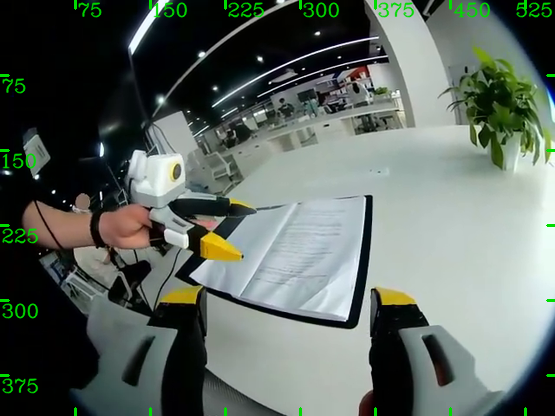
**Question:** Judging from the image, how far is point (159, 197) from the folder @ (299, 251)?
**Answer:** 25.4 centimeters

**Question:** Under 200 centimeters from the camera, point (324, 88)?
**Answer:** no

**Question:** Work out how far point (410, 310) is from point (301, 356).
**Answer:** 16.0 centimeters

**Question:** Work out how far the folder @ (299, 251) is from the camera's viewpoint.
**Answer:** 33.8 centimeters

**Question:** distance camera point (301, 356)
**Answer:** 17.6 centimeters

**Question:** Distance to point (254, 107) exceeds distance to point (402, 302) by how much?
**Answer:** 470.4 centimeters

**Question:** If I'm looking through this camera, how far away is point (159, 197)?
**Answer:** 19.0 centimeters

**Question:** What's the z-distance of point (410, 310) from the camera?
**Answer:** 8.6 centimeters

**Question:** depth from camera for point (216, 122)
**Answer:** 460.4 centimeters

